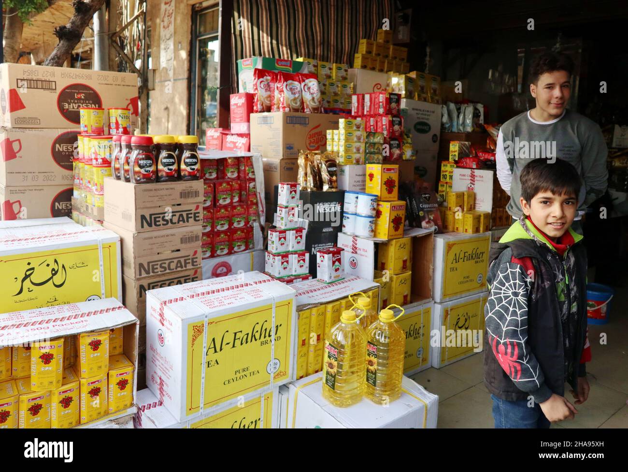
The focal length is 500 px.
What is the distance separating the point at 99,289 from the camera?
2.66 meters

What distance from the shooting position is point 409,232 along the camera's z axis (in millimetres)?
3773

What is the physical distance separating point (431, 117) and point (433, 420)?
3.52 metres

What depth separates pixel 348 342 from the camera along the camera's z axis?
2.50 metres

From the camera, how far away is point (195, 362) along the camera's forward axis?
2305 millimetres

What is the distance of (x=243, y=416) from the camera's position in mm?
2582

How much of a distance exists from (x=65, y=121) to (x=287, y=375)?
2.30 meters

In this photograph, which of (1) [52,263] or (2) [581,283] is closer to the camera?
(2) [581,283]

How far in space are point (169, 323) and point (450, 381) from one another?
2.27 metres

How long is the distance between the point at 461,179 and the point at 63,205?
327 centimetres

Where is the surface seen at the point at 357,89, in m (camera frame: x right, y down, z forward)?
(0.46, -1.55, 5.25)

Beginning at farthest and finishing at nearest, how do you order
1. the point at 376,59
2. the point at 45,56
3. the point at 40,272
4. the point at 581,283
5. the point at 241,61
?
the point at 45,56
the point at 376,59
the point at 241,61
the point at 40,272
the point at 581,283

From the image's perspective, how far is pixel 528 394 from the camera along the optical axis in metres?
1.85

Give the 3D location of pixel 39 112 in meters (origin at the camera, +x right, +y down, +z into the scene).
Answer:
(-1.83, -0.82, 3.30)

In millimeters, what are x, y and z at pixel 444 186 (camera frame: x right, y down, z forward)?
(1259, -472, 4777)

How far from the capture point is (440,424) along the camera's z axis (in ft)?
10.1

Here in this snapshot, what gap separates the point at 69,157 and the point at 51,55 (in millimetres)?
3246

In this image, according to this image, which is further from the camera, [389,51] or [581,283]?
[389,51]

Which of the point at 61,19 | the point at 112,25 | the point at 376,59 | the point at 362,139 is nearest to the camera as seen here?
the point at 362,139

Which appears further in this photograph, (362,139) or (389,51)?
(389,51)

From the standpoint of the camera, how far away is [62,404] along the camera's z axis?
2129 mm

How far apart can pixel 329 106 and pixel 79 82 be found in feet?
7.19

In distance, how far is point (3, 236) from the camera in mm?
2674
